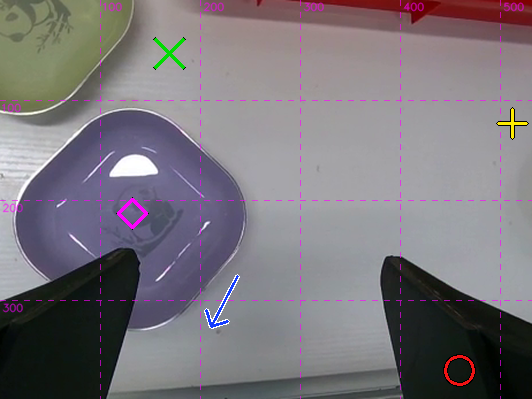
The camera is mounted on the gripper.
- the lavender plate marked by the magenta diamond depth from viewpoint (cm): 36.0
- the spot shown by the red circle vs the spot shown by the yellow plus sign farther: spot shown by the yellow plus sign
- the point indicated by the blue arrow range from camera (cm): 37.5
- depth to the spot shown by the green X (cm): 37.0
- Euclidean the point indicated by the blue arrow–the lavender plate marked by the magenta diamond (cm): 11.3
